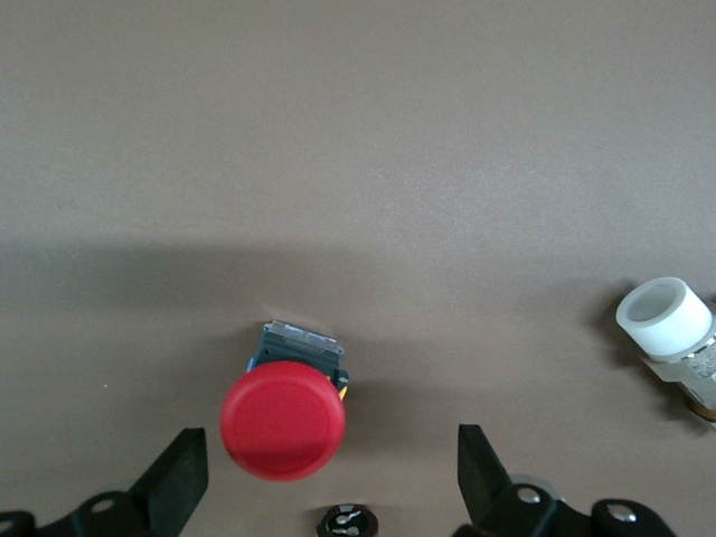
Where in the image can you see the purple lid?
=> I can't find the purple lid in this picture.
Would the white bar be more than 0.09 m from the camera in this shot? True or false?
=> I can't spot any white bar.
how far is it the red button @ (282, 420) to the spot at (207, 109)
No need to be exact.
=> Approximately 0.14 m.
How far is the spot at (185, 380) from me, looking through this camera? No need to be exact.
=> The camera is 0.20 m from the spot at (185, 380).
